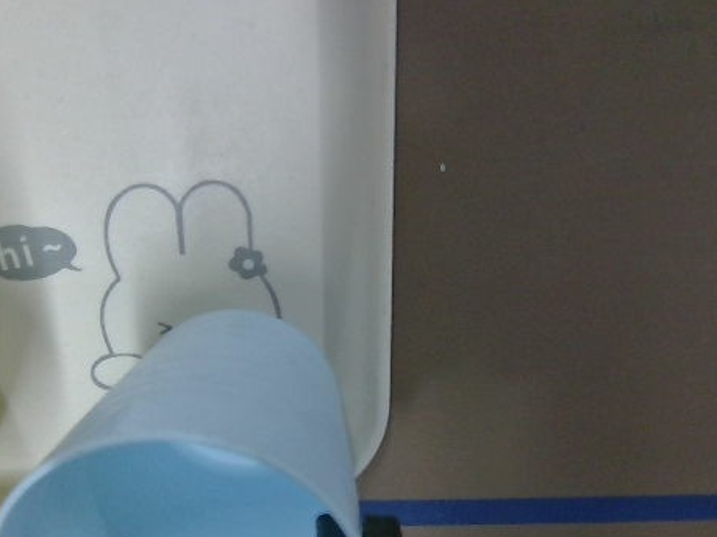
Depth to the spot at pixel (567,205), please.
Around 0.212 m
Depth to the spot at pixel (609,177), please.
Around 0.210 m
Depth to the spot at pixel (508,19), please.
Around 0.196 m
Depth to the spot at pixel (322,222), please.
Around 0.206 m
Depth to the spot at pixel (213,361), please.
Around 0.166 m
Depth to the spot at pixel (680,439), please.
Around 0.236 m
